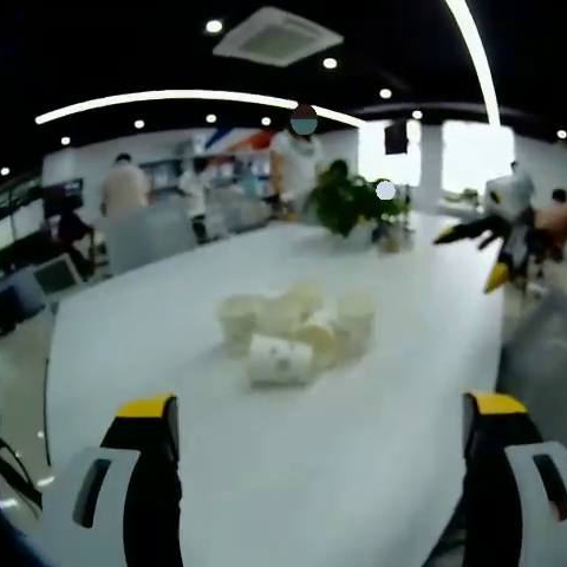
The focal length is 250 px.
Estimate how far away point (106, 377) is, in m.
0.327
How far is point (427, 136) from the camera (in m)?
4.321
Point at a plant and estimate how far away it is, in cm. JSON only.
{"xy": [344, 200], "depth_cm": 80.9}
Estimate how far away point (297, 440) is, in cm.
26.3
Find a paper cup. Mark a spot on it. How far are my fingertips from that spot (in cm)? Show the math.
Where the fingertips would meet: at (308, 387), depth ≈ 12.4 cm
Paper cup: at (279, 360), depth ≈ 32.4 cm
Ahead = object depth - fingertip depth = 32.4 - 12.4 = 20.0 cm
Right of the fingertips ≈ -4.2 cm
Down from the fingertips ≈ 4.4 cm
Straight-line distance = √(ahead² + right² + down²) = √(20.0² + (-4.2)² + 4.4²) = 20.9 cm
